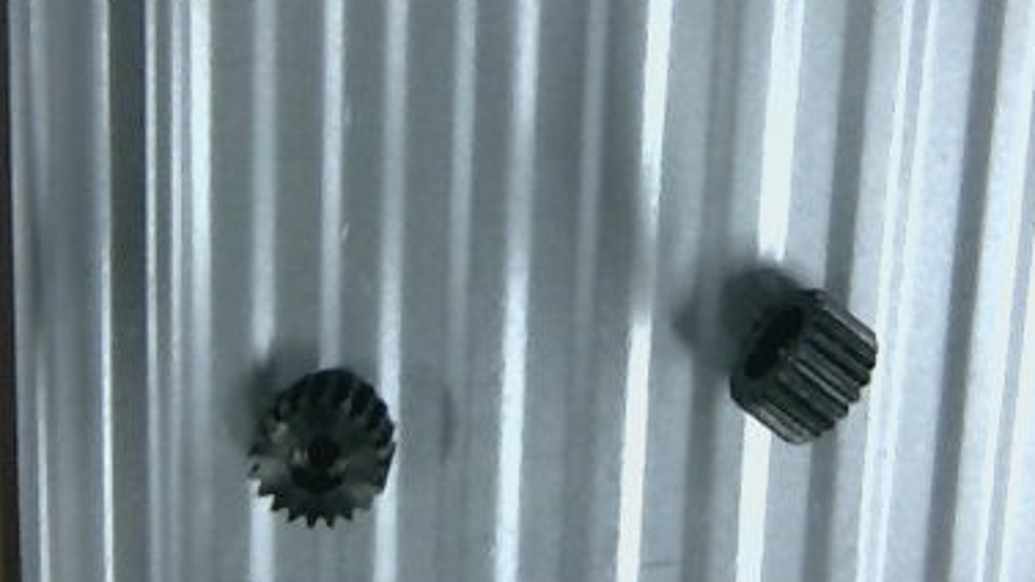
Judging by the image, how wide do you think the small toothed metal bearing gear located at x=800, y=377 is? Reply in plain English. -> I'd put it at 1.9 centimeters.
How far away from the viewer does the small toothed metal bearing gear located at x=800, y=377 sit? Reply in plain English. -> Approximately 18.9 centimeters.
